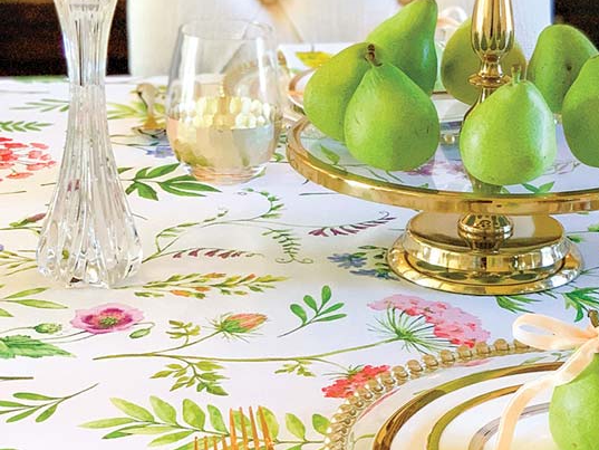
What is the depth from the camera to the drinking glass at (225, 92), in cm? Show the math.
Edges: (225, 20), (225, 184)
Physical size across the view ~ 11.9 cm
Size in the image = 184 - 20 = 164 px
Focal length ~ 2860 px
Depth = focal length * physical size / size in the image = 2860 * 11.9 / 164 = 207.5 cm
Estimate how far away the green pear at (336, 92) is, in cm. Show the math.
Edges: (362, 43), (328, 137)
Physical size across the view ~ 6.7 cm
Size in the image = sqrt((362 - 328)**2 + (137 - 43)**2) = 100 px
Depth = focal length * physical size / size in the image = 2860 * 6.7 / 100 = 191.6 cm
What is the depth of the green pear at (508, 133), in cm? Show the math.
Edges: (510, 80), (510, 187)
Physical size across the view ~ 6.8 cm
Size in the image = 187 - 80 = 107 px
Depth = focal length * physical size / size in the image = 2860 * 6.8 / 107 = 181.8 cm
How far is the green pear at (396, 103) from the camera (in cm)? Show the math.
Edges: (370, 46), (370, 168)
Physical size across the view ~ 7.9 cm
Size in the image = 168 - 46 = 122 px
Depth = focal length * physical size / size in the image = 2860 * 7.9 / 122 = 185.2 cm
